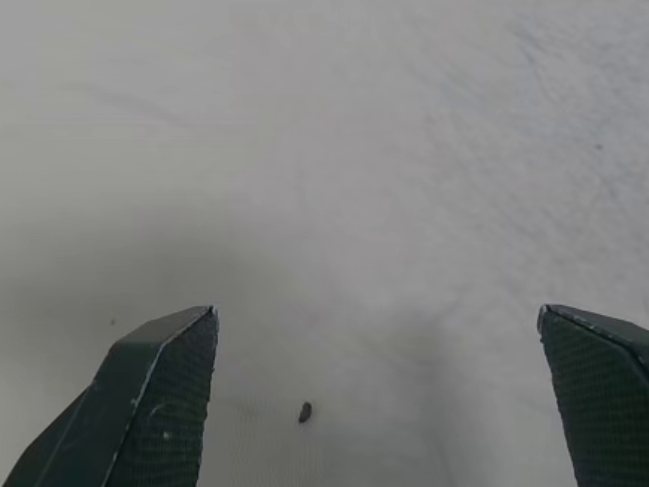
Query: Distance between point <334, 32> and point <415, 309> please
1: 81 mm
2: 115 mm
Result: 2
Query: What's the range from the camera to point <463, 178>?
1: 172 mm
2: 352 mm
Result: 1
Query: Tell me the distance from the viewpoint to point <415, 309>.
1: 144 mm
2: 206 mm
Result: 1
Query: Which is the closer of the two, point <334, 32> or point <493, 284>?
1: point <493, 284>
2: point <334, 32>
Result: 1
Query: Distance of point <196, 448> relative to point <463, 178>?
1: 115 mm
2: 73 mm
Result: 1
Query: Less than 60 mm from the camera: is that where point <196, 448> is?
1: Yes
2: No
Result: 2
Query: distance from point <493, 284> to point <421, 427>?
1: 44 mm
2: 22 mm
3: 89 mm
4: 180 mm
Result: 1
